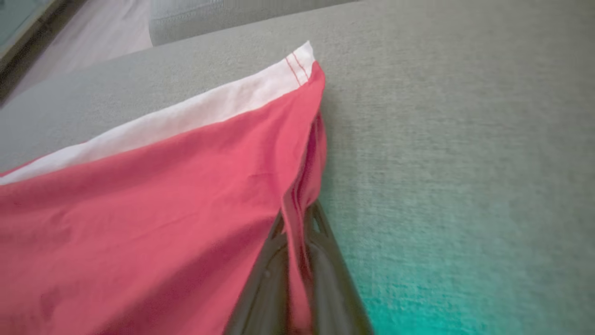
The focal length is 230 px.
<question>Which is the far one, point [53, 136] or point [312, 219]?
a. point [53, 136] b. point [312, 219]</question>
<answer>a</answer>
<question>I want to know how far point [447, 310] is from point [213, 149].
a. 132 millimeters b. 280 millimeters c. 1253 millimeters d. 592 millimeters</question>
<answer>a</answer>
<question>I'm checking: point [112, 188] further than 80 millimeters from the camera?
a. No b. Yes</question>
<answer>b</answer>
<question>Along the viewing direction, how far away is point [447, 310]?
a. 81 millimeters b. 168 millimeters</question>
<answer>a</answer>
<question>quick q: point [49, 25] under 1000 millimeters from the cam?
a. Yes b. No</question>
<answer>b</answer>
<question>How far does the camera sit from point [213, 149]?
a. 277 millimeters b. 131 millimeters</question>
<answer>b</answer>
